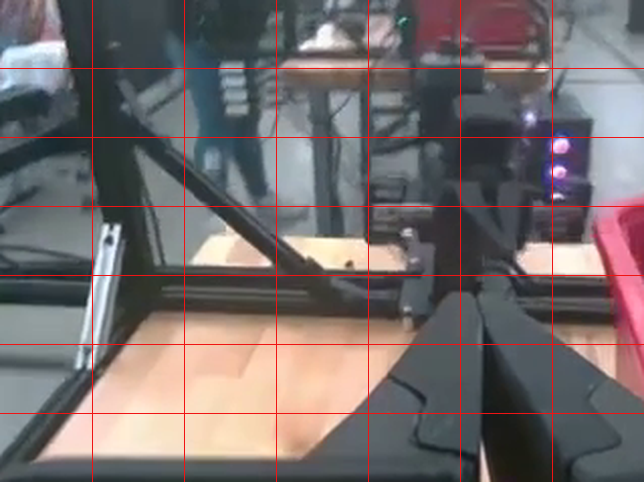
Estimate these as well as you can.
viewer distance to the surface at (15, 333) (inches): 32.0
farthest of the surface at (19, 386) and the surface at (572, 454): surface at (19, 386)
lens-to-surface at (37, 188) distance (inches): 143.5
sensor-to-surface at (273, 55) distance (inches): 84.0
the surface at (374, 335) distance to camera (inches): 27.7
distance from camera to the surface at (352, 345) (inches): 27.3
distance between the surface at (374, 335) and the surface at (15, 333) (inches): 16.5
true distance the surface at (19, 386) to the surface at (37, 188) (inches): 125.1
